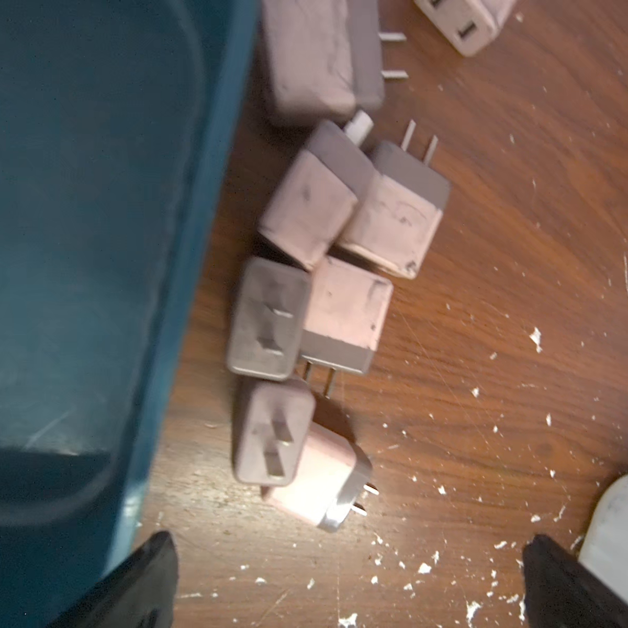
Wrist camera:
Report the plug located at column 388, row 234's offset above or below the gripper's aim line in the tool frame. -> Up by 5.2 cm
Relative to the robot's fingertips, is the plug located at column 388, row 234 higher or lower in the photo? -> Higher
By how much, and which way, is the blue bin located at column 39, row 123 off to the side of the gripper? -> Left by 11.4 cm
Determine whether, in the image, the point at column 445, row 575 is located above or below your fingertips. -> Below
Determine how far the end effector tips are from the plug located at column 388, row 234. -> About 11.0 cm
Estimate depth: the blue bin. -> About 13.2 cm
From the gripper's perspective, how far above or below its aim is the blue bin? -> Up by 9.3 cm
